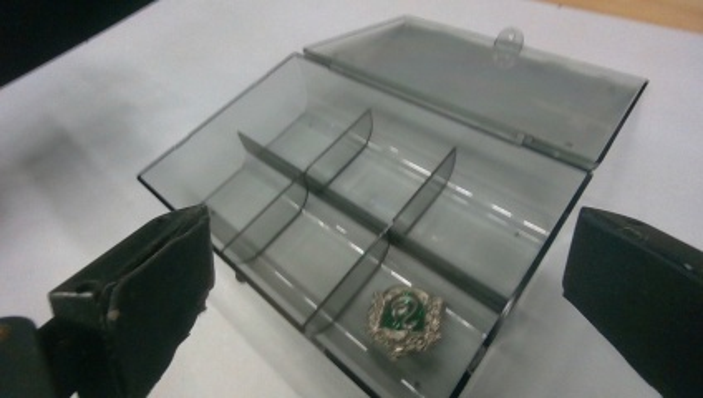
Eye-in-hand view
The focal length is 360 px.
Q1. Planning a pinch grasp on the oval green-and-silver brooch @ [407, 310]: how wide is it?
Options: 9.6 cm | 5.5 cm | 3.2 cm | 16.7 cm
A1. 3.2 cm

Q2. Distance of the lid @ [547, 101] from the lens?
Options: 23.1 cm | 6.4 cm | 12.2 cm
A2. 23.1 cm

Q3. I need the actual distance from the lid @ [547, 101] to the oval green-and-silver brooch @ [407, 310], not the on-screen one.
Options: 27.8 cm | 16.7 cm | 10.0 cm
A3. 16.7 cm

